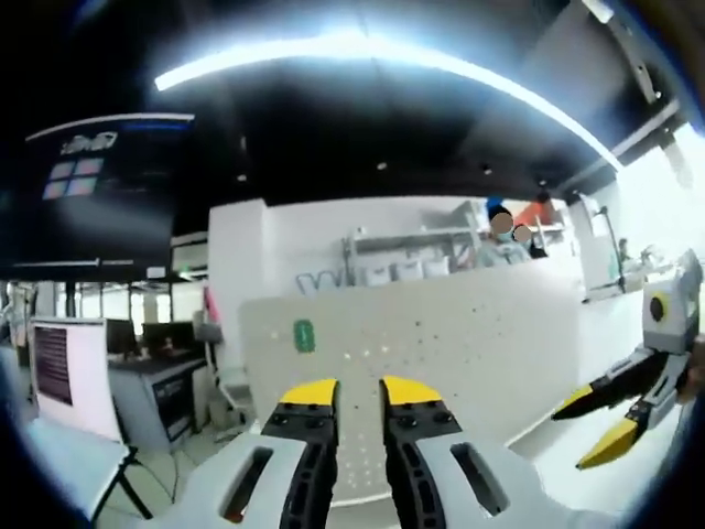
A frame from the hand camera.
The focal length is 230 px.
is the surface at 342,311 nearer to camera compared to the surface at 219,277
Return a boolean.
true
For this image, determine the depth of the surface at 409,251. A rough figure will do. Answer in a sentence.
The range from the camera to the surface at 409,251 is 10 feet.
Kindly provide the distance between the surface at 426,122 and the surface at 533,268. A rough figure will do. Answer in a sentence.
The surface at 426,122 and the surface at 533,268 sit about 7 feet from each other.
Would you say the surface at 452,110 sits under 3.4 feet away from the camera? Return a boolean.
false
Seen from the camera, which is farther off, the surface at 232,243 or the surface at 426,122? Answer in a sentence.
Of the surface at 232,243 and the surface at 426,122, the one with the larger depth is the surface at 232,243.
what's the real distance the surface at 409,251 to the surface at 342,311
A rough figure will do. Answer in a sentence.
Measured in 3D, the distance from the surface at 409,251 to the surface at 342,311 is 9 feet.
